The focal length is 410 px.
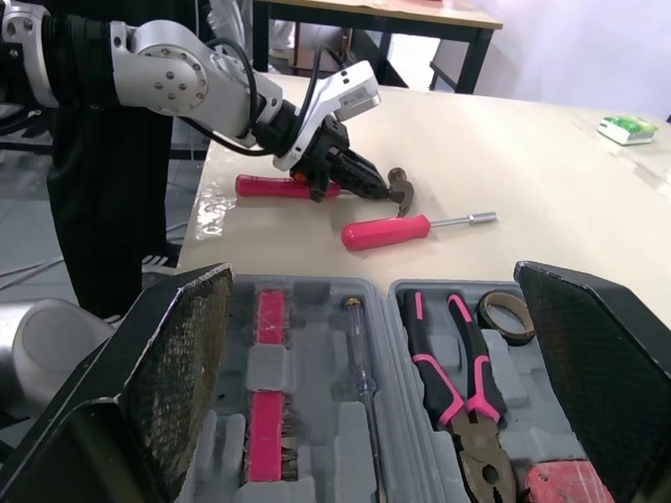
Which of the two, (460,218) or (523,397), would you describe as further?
(460,218)

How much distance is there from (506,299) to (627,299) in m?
0.251

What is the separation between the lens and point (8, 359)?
29.0 cm

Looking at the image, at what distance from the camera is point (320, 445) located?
0.713ft

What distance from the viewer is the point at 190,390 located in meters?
0.073

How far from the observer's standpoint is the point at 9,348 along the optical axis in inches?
11.50

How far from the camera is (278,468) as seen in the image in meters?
0.202

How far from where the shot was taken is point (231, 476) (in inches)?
7.88

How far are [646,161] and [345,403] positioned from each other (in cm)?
59.3

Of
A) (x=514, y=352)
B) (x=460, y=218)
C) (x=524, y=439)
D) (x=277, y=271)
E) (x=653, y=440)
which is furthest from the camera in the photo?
(x=460, y=218)

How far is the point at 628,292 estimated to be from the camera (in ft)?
0.233

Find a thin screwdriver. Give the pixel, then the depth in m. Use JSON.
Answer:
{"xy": [362, 378], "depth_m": 0.250}

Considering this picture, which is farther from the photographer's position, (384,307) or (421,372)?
(384,307)

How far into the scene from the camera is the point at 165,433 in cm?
6.4

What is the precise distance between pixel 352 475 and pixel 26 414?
0.886 ft

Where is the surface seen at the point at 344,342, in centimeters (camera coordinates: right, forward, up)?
(0.5, 27.2, -5.9)

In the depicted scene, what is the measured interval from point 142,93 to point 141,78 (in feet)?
0.043

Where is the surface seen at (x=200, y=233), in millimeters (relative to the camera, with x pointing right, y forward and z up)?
(-117, 352, 17)
